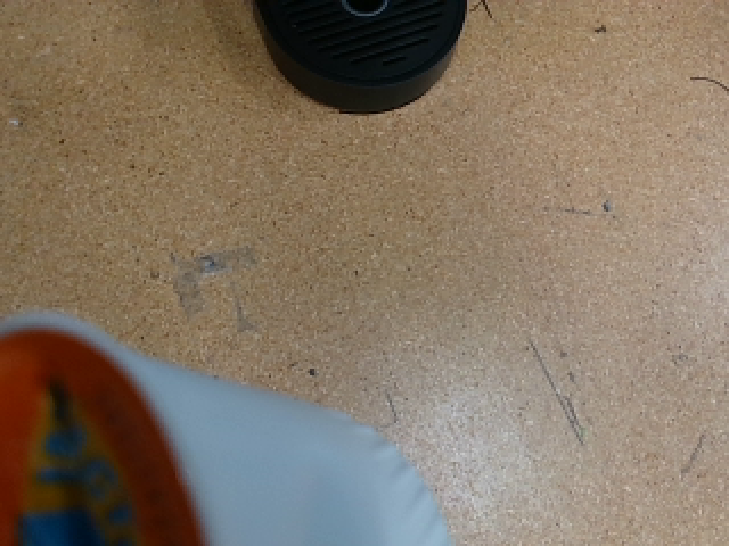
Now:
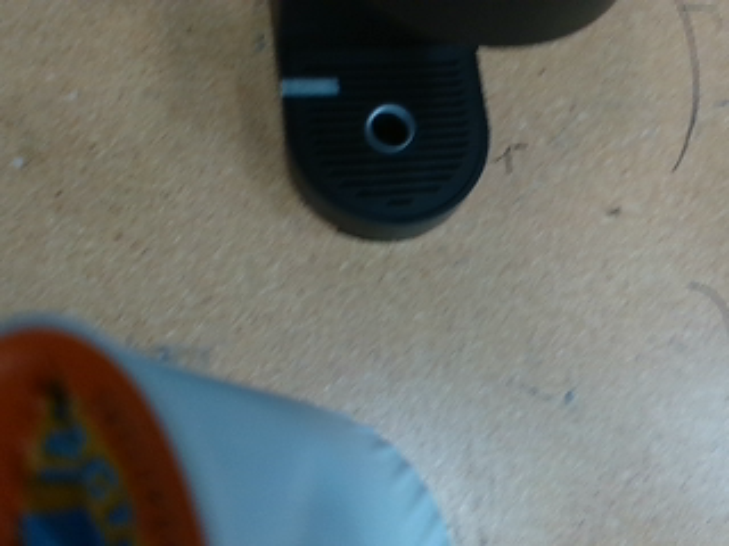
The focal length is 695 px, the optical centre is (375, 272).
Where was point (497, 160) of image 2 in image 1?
[476, 7]
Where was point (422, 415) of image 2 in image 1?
[472, 258]
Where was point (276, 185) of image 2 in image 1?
[268, 84]
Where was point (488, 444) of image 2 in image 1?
[543, 269]
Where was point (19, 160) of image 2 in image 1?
[15, 120]
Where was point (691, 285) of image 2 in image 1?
[693, 77]
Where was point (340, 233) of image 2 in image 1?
[343, 114]
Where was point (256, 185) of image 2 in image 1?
[249, 87]
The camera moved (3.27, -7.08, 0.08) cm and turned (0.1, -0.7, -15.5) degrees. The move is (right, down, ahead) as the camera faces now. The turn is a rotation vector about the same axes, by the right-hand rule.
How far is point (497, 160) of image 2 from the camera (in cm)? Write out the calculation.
In image 1: (476, 7)
Lens distortion: small
Without the rotation = (476, 7) rotated by (-0.1, 0.7, 15.5) degrees = (552, 46)
Disparity in y = 46 − 160 = -114 px
Pixels from centre = 46 − 272 = -226 px
Depth = (focal length × move down − pixels from centre × move ahead) ÷ disparity = (695 × (-7.08) − (-226) × 0.08) ÷ (-114) = (-4920.6 − (-18.08)) ÷ (-114) = -4902.52 ÷ (-114) = 43.0 cm
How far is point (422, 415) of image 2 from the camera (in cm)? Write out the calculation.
In image 1: (472, 258)
Lens distortion: small
Without the rotation = (472, 258) rotated by (-0.1, 0.7, 15.5) degrees = (481, 287)
Disparity in y = 287 − 415 = -128 px
Pixels from centre = 287 − 272 = 15 px
Depth = (focal length × move down − pixels from centre × move ahead) ÷ disparity = (695 × (-7.08) − 15 × 0.08) ÷ (-128) = (-4920.6 − 1.2) ÷ (-128) = -4921.8 ÷ (-128) = 38.5 cm
